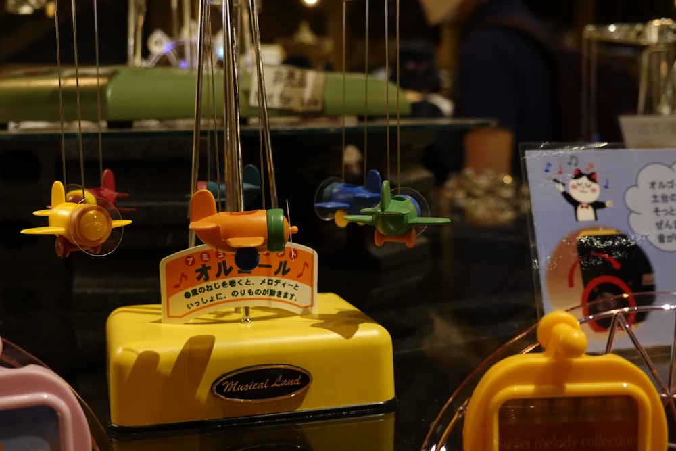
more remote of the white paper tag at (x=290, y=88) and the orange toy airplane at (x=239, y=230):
white paper tag
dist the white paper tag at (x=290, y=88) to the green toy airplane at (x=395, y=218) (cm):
24.6
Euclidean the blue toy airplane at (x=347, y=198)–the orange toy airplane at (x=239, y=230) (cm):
9.3
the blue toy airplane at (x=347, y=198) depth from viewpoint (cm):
52.4
